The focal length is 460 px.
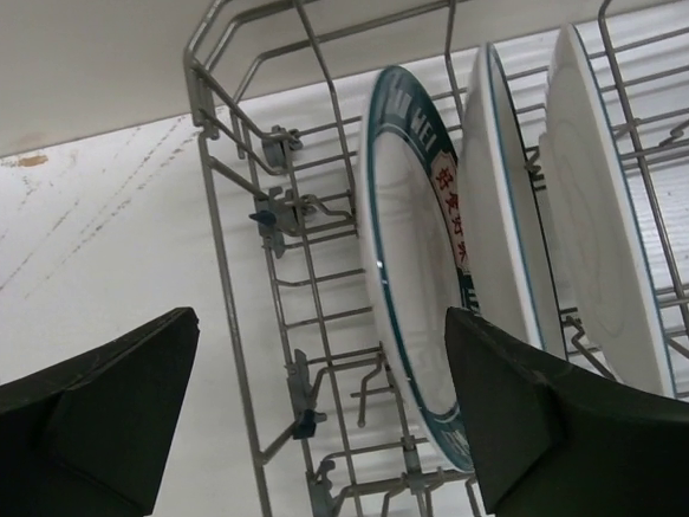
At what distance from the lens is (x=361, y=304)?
36.3 cm

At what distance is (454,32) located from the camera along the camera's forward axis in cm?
33.4

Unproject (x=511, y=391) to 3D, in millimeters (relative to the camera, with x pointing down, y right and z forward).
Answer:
(27, 34, 94)

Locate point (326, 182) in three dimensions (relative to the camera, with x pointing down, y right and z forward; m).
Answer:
(-0.061, -0.014, 0.374)

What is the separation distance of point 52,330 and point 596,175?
0.437 metres

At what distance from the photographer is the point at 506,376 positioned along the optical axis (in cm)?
9.7

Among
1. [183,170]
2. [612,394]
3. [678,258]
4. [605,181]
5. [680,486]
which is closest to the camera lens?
[680,486]

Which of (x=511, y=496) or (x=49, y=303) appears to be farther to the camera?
(x=49, y=303)

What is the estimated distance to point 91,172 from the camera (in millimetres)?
412

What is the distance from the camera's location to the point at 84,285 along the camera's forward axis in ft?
1.326

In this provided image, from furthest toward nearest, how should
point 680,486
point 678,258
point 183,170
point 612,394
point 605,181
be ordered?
point 183,170
point 678,258
point 605,181
point 612,394
point 680,486

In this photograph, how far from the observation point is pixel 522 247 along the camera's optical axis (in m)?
0.148

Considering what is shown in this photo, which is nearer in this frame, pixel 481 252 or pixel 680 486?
pixel 680 486

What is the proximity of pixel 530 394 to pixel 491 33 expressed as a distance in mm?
335

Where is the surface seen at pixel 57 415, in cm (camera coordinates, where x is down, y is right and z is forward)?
(2.6, -4.8, 7.5)

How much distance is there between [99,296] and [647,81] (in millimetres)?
475

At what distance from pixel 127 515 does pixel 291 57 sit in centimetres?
29.8

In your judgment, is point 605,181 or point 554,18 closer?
point 605,181

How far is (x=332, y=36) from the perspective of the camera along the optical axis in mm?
299

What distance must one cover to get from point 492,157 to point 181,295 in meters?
0.308

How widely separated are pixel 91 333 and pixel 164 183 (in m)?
0.146

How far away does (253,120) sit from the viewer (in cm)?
39.0

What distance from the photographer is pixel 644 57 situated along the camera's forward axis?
0.351 m
